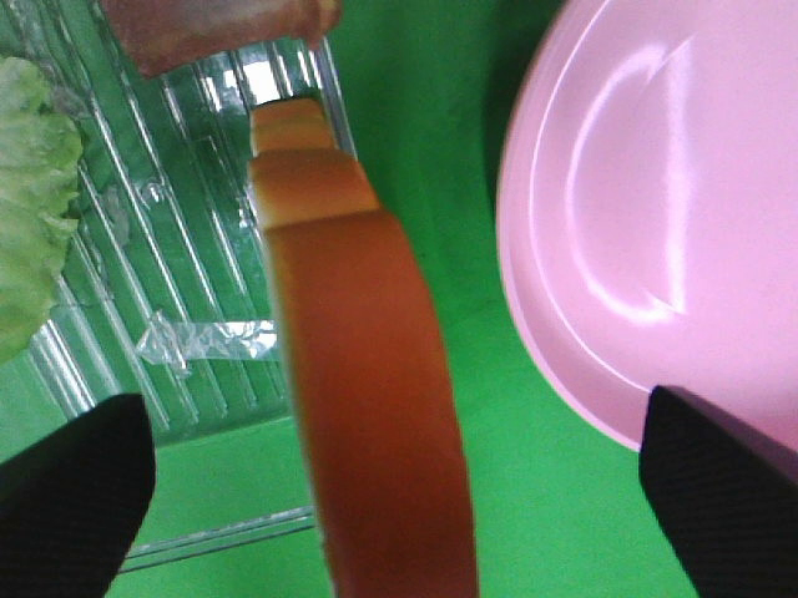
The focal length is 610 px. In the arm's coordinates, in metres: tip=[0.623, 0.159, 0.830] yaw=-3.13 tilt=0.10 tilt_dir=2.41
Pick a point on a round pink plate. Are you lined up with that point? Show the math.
Round pink plate: pixel (650, 181)
Going straight down, the gripper lands at: (372, 248)
Error right in the image ≈ 0.090 m
Error up in the image ≈ 0.024 m
Image right, in the arm's axes = (cos(yaw), sin(yaw)) = (cos(-3.13), sin(-3.13)) = (-1.000, -0.012)
Image up, in the arm's axes = (-sin(yaw), cos(yaw)) = (0.012, -1.000)
Move = error right × image right + error up × image up = 0.090 × (-1.000, -0.012) + 0.024 × (0.012, -1.000) = (-0.090, -0.025) m
Target = tip + move = (0.623, 0.159) + (-0.090, -0.025) = (0.533, 0.134) m
Length of the move = √((-0.090)² + (-0.025)²) = 0.093 m
Lined up (within 0.02 m)? 0.093 ≥ 0.02, so no
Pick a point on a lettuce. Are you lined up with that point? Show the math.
Lettuce: pixel (40, 137)
Going straight down, the gripper lands at: (372, 248)
Error right in the image ≈ -0.100 m
Error up in the image ≈ 0.036 m
Image right, in the arm's axes = (cos(yaw), sin(yaw)) = (cos(-3.13), sin(-3.13)) = (-1.000, -0.012)
Image up, in the arm's axes = (-sin(yaw), cos(yaw)) = (0.012, -1.000)
Move = error right × image right + error up × image up = -0.100 × (-1.000, -0.012) + 0.036 × (0.012, -1.000) = (0.100, -0.035) m
Target = tip + move = (0.623, 0.159) + (0.100, -0.035) = (0.723, 0.124) m
Length of the move = √(0.100² + (-0.035)²) = 0.106 m
Lined up (within 0.02 m)? 0.106 ≥ 0.02, so no
